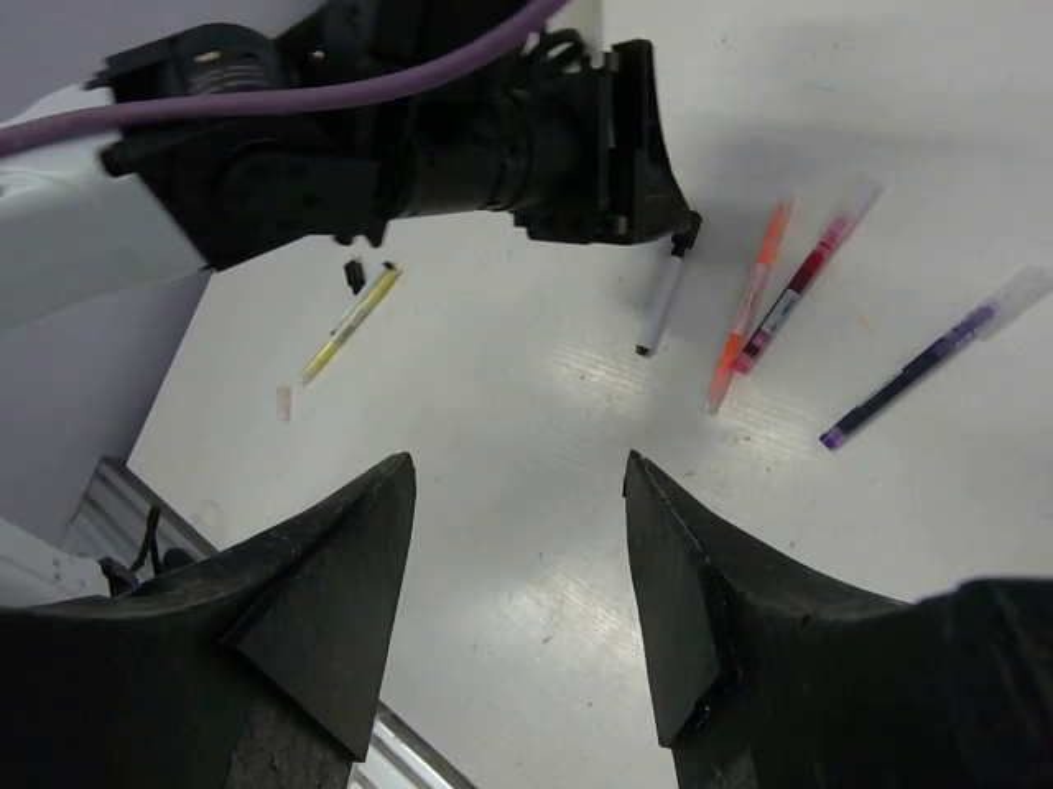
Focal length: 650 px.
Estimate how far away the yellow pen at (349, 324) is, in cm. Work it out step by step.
Actual size ≈ 14.4 cm
Edges: (302, 385), (395, 266)
Apparent size = √((395 − 302)² + (385 − 266)²) = 151 px
Depth = focal length × actual size / apparent size = 650 × 14.4 / 151 = 62.0 cm
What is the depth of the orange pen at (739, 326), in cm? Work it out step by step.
Actual size ≈ 15.0 cm
Edges: (708, 413), (787, 198)
Apparent size = √((787 − 708)² + (413 − 198)²) = 229 px
Depth = focal length × actual size / apparent size = 650 × 15.0 / 229 = 42.6 cm
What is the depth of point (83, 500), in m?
0.744
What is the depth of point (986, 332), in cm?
34.7
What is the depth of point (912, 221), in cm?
37.9
